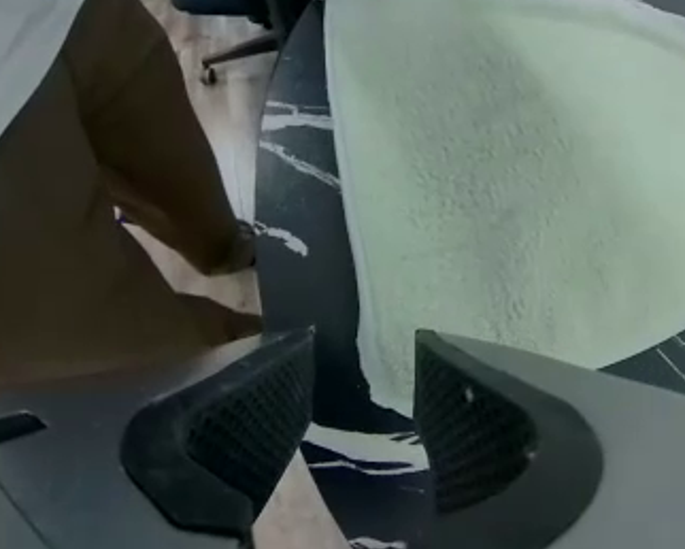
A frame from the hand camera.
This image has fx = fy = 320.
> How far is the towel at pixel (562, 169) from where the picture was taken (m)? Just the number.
0.137
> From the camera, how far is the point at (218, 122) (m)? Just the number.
0.929
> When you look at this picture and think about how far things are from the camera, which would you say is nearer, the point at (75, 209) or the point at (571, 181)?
point at (571, 181)
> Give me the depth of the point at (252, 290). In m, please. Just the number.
0.835
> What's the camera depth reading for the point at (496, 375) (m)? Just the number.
0.081
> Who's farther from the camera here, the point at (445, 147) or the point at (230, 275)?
point at (230, 275)
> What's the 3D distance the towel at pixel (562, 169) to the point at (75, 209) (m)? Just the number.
0.286
